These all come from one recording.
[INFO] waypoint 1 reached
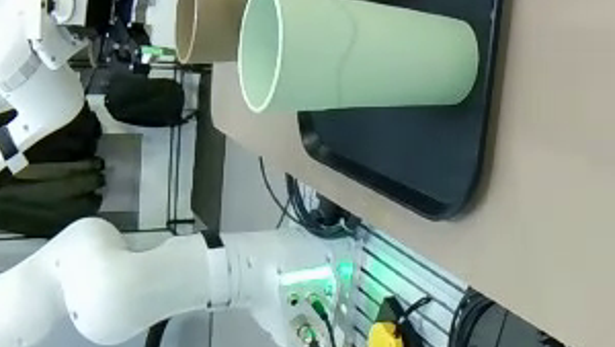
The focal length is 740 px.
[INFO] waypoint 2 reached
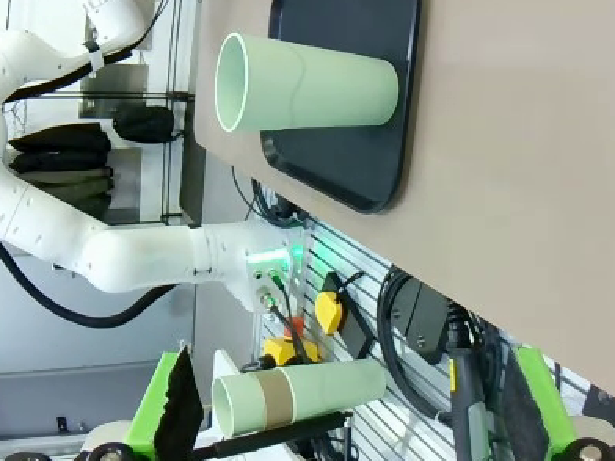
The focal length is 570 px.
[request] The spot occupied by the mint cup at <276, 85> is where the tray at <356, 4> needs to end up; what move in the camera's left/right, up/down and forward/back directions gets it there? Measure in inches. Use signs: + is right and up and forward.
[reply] -2.8, -4.8, -5.3
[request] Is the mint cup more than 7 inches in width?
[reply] No
